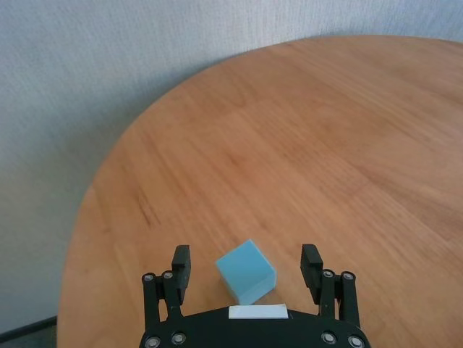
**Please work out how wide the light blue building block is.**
3.1 cm

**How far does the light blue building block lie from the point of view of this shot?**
18.7 cm

